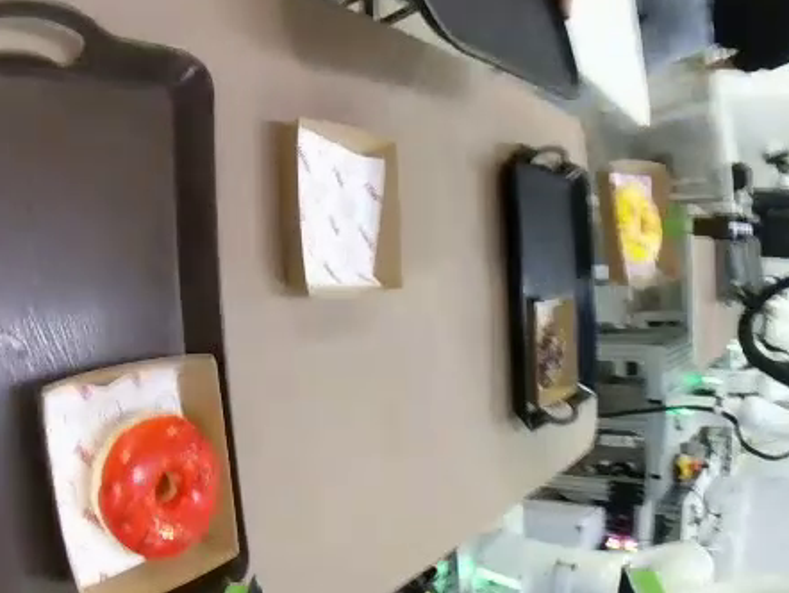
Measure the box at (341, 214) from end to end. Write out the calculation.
Real size ≈ 15.3 cm
Edge pixels: (338, 124), (344, 295)
Size in pixels = √((344 − 338)² + (295 − 124)²) = 171 px
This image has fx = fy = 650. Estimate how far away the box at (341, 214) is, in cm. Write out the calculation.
Depth = focal length × real size ÷ size in pixels = 650 × 15.3 ÷ 171 = 58.2 cm
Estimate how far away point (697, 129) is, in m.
3.728
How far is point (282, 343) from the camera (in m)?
0.520
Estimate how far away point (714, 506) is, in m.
2.440
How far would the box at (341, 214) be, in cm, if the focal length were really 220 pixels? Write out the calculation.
Depth = focal length × real size ÷ size in pixels = 220 × 15.3 ÷ 171 = 19.7 cm
